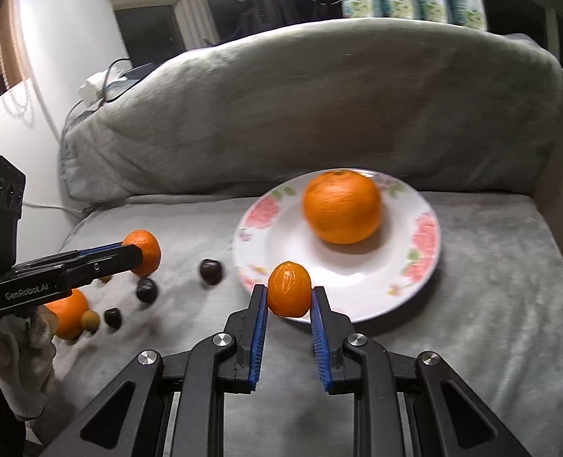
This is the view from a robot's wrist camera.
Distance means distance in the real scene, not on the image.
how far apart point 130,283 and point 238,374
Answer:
~26.2 cm
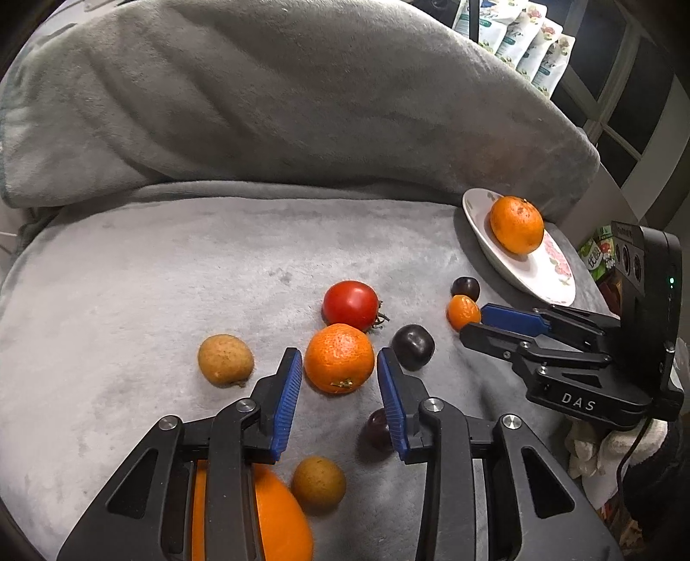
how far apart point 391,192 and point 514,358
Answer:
~20.7 cm
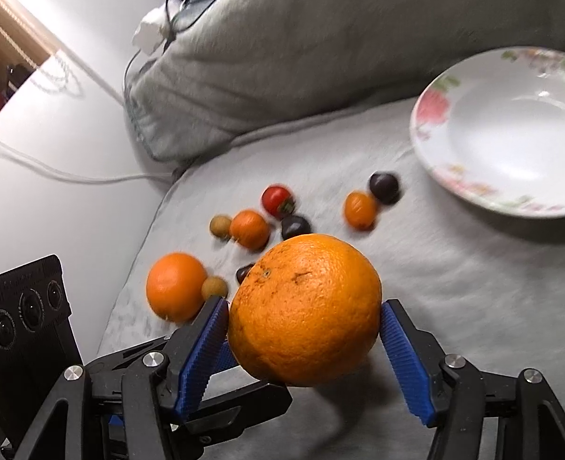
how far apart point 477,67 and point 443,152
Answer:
~10.8 cm
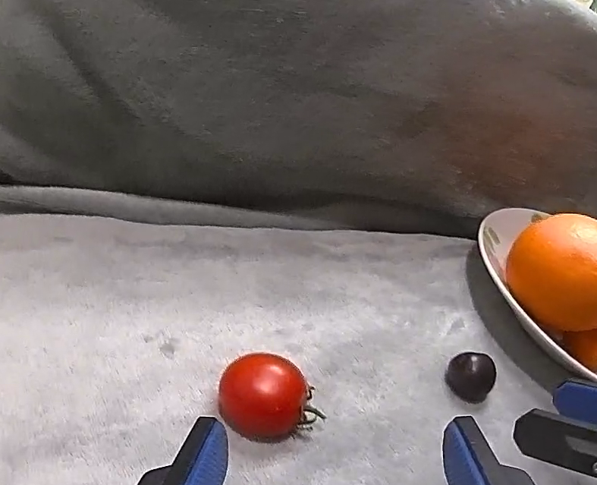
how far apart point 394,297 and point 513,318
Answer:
~8.3 cm
